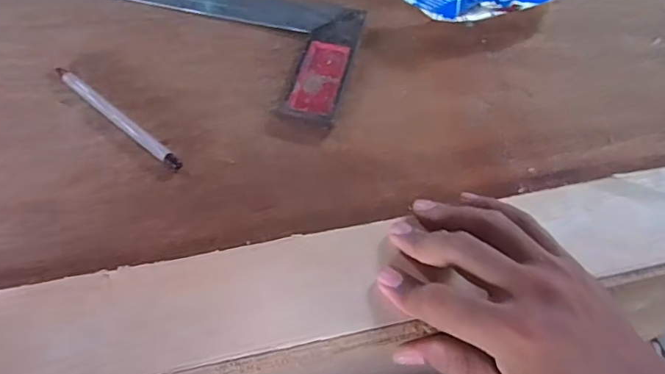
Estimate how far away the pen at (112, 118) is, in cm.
36.9
